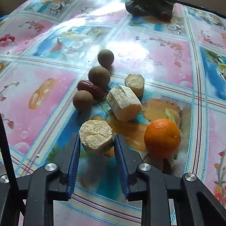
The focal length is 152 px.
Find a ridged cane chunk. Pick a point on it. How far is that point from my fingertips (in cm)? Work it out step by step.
Where the fingertips would meet: at (96, 142), depth: about 12.9 cm
Ridged cane chunk: at (123, 103), depth: about 13.6 cm
Ahead = object depth - fingertip depth = 13.6 - 12.9 = 0.7 cm
Right of the fingertips: about 2.5 cm
Down from the fingertips: about -3.4 cm
Straight-line distance = sqrt(ahead^2 + right^2 + down^2) = sqrt(0.7^2 + 2.5^2 + (-3.4)^2) = 4.3 cm
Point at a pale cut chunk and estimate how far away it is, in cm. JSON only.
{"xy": [96, 137], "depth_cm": 11.6}
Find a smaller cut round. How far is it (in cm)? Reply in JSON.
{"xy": [134, 80], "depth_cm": 16.4}
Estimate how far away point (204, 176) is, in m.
0.101
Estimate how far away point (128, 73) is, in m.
0.193
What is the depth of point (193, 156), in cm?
11.6
